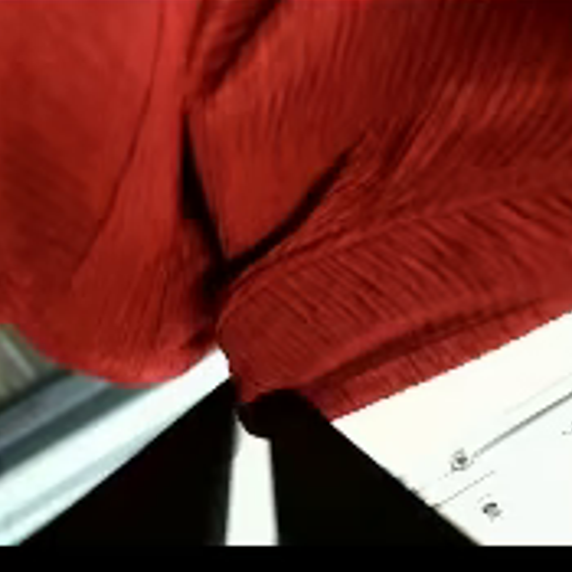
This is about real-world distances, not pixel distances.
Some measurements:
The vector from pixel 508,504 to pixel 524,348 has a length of eleven centimetres.
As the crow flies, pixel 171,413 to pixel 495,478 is eighteen centimetres.
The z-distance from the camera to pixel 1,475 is thirty centimetres.
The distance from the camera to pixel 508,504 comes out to forty-two centimetres.
